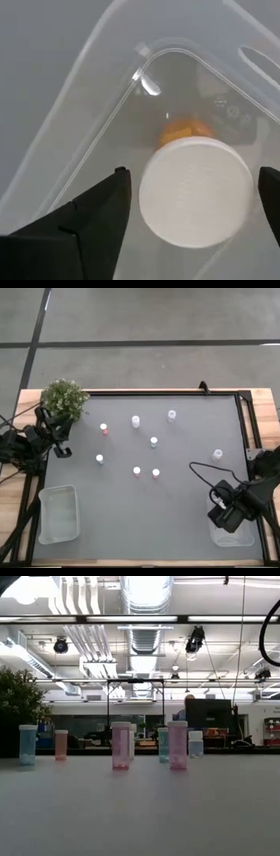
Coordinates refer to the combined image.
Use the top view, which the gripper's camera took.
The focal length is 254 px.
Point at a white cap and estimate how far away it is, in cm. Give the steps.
Position in the image: (196, 188)
Opposite edges: (171, 243), (220, 141)
Size in the image = √((220 − 171)² + (243 − 141)²) = 113 px
Real size ≈ 4.5 cm
Depth = focal length × real size / size in the image = 254 × 4.5 / 113 = 10.1 cm
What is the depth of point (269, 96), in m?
0.155
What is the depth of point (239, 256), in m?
0.192
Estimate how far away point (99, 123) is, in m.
0.162
